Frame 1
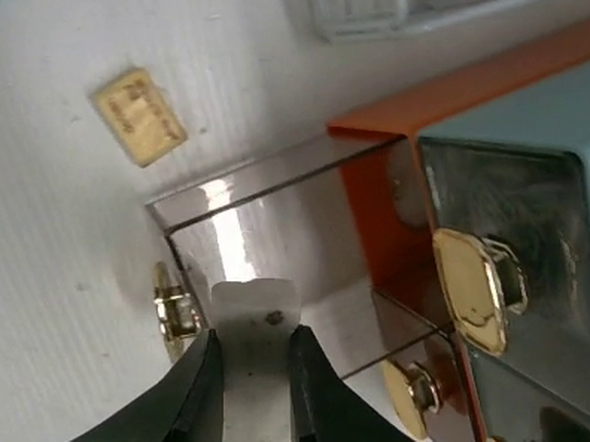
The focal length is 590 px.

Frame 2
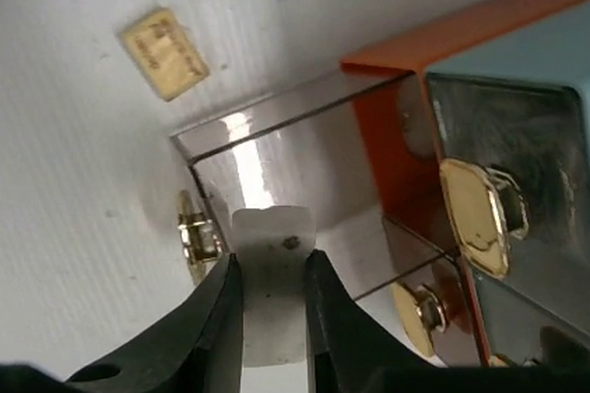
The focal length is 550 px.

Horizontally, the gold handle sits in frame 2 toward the right.
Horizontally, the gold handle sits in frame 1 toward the right.
